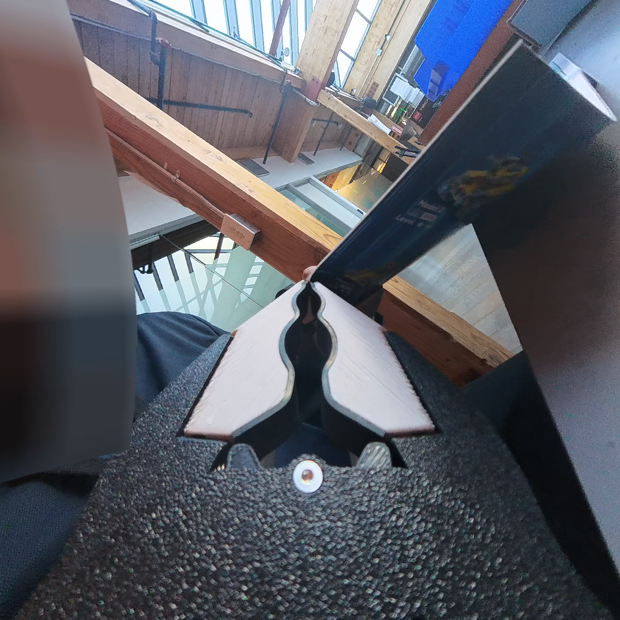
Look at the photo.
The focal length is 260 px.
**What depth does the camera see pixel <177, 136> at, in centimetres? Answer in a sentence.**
The camera is separated from pixel <177, 136> by 88 centimetres.

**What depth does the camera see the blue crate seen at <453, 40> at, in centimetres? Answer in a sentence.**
The camera is separated from the blue crate seen at <453, 40> by 45 centimetres.

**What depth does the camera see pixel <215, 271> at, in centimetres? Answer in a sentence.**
The camera is separated from pixel <215, 271> by 276 centimetres.

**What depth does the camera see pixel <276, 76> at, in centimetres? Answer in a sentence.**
The camera is separated from pixel <276, 76> by 372 centimetres.

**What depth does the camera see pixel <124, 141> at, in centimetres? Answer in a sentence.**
The camera is separated from pixel <124, 141> by 89 centimetres.

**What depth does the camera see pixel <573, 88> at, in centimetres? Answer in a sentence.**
The camera is separated from pixel <573, 88> by 8 centimetres.

